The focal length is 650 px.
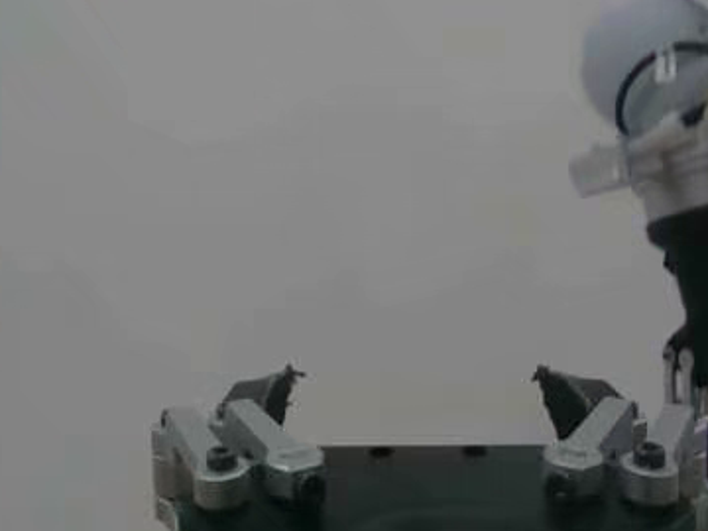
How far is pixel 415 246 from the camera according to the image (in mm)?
731

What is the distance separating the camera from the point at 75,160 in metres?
0.73

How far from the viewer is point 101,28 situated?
73.8cm

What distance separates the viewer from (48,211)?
2.382 ft

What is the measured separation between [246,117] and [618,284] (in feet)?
1.53

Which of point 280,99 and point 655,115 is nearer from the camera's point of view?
point 655,115

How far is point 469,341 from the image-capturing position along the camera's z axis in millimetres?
715

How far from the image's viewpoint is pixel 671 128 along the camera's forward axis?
1.202ft

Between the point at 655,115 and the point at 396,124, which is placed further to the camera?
the point at 396,124

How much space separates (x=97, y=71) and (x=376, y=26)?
32.6 centimetres

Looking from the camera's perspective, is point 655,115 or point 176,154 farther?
point 176,154

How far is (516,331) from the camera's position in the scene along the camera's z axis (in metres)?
0.72

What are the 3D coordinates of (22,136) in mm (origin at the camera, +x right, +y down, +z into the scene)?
(-370, -144, 730)

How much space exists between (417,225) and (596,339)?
0.24m

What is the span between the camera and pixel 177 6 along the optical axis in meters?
0.74

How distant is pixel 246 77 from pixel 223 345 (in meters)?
0.30

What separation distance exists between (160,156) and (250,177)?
104mm

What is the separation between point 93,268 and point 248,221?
0.18 metres

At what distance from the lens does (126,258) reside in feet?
2.37

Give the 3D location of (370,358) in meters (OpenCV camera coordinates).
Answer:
(0.019, 0.101, 0.712)

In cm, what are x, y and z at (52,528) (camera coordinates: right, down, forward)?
(-31.2, 27.1, 69.5)
